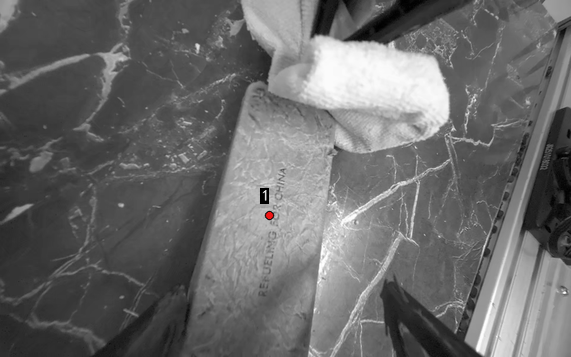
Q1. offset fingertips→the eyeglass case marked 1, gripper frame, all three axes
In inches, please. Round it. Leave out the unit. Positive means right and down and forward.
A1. (0, -1, 1)

